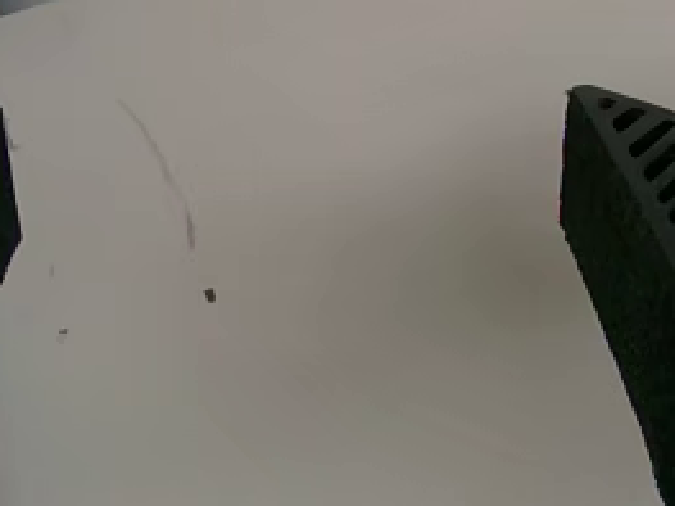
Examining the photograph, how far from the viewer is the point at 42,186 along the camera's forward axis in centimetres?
44.2

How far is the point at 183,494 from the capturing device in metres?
0.353

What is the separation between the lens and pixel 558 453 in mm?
339

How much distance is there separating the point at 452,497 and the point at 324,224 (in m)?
0.121

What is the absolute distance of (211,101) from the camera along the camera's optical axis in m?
0.456

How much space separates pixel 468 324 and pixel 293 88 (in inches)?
5.73

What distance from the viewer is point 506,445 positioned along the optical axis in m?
0.344

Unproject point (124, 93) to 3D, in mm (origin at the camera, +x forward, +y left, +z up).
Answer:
(468, 100, 75)

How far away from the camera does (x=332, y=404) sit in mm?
362

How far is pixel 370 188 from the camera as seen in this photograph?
414 mm

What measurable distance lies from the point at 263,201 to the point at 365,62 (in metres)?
0.087

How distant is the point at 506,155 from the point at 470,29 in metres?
0.078

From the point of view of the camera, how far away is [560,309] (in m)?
0.368

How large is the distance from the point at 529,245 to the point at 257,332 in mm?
108

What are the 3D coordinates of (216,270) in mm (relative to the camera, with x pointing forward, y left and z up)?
(403, 48, -6)

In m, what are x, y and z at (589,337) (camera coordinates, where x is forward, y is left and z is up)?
(0.360, -0.089, -0.029)

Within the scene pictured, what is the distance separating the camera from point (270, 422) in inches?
14.26

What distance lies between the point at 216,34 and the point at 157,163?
0.265ft
